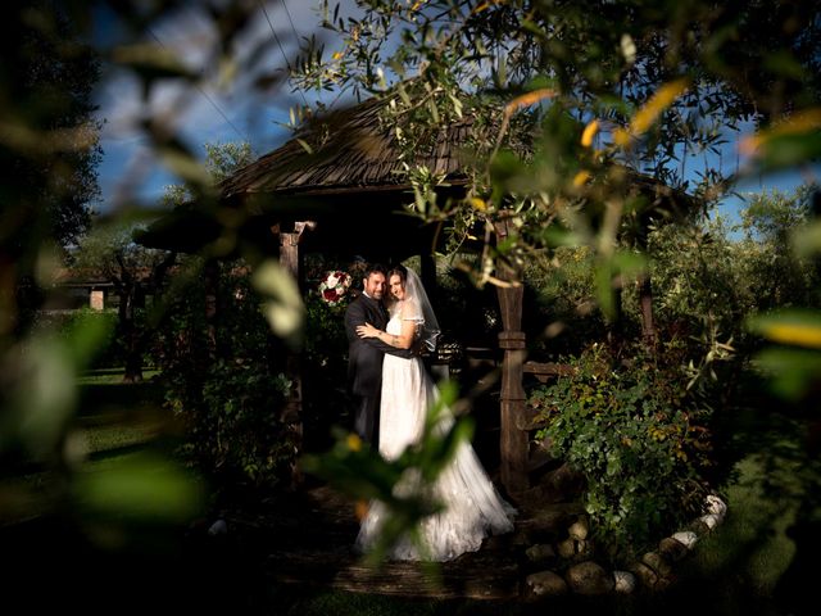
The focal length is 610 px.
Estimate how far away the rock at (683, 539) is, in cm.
533.2
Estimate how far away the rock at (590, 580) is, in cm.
460.5
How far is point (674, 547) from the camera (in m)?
5.133
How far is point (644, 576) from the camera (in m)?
4.742
